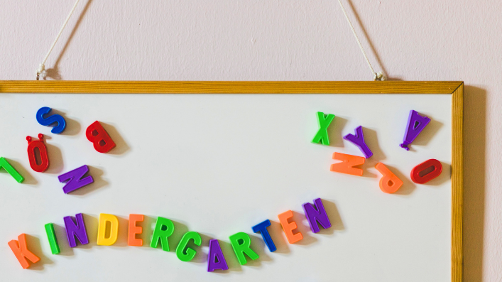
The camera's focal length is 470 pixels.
1. Guess how far the word kindergarten near <167, 232> is from the lens.
45.5 cm.
2. How long is the purple letter near <414, 128> in actual size?
3.6 cm.
3. Could you estimate how far the purple letter near <414, 128> is from the camera?
45.7 cm.
